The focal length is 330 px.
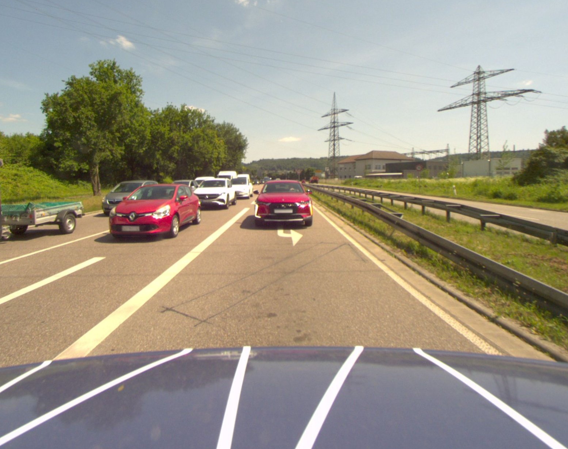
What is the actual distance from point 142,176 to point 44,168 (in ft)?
78.7

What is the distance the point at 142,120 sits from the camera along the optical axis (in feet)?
106

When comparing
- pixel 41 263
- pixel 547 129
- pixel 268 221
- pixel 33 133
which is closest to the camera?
pixel 41 263

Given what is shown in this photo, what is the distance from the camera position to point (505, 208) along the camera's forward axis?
72.8 ft

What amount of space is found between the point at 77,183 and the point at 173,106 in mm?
13467

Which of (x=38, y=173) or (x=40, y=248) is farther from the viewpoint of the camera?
(x=38, y=173)

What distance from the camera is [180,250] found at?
309 inches

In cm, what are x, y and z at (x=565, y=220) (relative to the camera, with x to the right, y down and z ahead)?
(1199, -30, 1601)

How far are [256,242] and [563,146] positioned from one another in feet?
127

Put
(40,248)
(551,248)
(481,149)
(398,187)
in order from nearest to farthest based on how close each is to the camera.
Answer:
(551,248) < (40,248) < (398,187) < (481,149)

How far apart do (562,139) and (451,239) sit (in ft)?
124

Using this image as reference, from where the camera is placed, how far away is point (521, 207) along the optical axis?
23.2 meters

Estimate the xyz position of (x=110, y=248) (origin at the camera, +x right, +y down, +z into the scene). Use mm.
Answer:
(-4431, 597, 8092)

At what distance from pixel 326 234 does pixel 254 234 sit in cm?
213

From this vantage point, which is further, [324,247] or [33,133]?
[33,133]

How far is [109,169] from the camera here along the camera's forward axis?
113 feet

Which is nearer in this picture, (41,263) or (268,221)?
(41,263)

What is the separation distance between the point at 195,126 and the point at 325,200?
26345 millimetres

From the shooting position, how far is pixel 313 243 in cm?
874

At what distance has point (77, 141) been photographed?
17.8m

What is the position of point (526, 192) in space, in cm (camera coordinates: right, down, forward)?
(1675, -244, 2540)

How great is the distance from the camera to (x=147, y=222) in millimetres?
7849

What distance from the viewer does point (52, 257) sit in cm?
707
